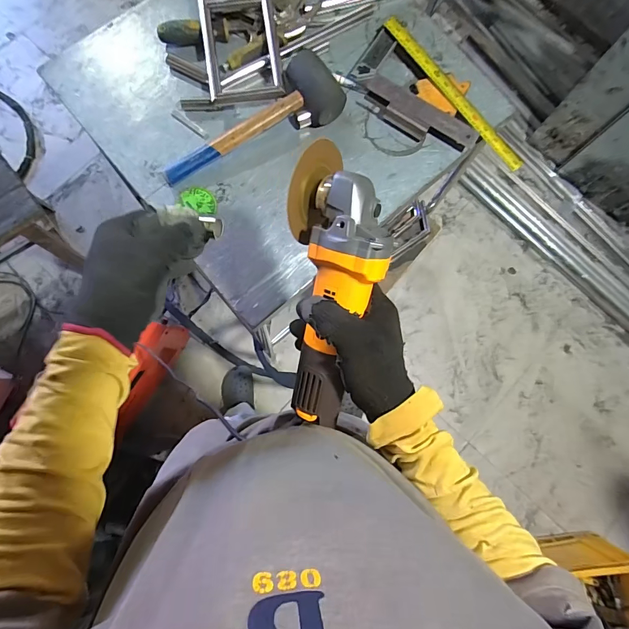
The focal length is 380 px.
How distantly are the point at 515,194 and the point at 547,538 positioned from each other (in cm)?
140.8

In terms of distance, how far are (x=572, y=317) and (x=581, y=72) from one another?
3.390 ft

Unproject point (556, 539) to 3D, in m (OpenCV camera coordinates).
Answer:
(0.917, 0.855, 1.432)

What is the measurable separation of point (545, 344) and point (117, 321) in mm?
1602

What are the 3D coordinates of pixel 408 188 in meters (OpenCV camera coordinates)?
(0.155, -0.209, 0.626)

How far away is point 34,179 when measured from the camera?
1.500m

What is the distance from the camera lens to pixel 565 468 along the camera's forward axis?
149.9cm

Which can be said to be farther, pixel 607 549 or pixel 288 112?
pixel 607 549

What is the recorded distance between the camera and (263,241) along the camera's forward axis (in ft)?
1.969

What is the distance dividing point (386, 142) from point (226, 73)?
0.952 ft

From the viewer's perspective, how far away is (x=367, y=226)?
1.126 feet

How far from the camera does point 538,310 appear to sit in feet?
5.045

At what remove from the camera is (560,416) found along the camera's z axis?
1.516 meters

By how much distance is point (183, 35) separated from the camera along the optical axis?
2.074 feet

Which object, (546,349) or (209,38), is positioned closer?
(209,38)

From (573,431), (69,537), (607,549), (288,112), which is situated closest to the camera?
(69,537)

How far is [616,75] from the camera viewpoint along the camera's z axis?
1.294 metres

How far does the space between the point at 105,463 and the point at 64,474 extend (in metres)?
0.042

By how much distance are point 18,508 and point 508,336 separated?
1581mm

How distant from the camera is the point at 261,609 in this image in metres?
0.191

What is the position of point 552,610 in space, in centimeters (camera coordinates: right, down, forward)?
(17.5, 21.7, 27.8)

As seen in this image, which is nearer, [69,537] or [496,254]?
[69,537]

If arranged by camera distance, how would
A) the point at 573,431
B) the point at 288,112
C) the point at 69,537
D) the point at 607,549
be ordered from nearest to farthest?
the point at 69,537 < the point at 288,112 < the point at 607,549 < the point at 573,431
